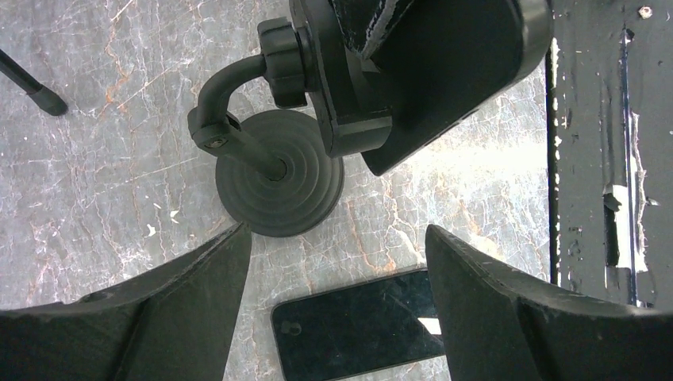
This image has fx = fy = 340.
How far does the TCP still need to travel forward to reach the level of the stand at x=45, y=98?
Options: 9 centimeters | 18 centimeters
18 centimeters
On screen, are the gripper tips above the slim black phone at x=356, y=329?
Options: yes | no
yes
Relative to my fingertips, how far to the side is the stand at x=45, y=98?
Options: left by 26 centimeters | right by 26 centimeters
left by 26 centimeters
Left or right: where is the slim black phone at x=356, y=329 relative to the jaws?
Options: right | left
right
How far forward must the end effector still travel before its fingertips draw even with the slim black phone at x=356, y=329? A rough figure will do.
1 centimeter
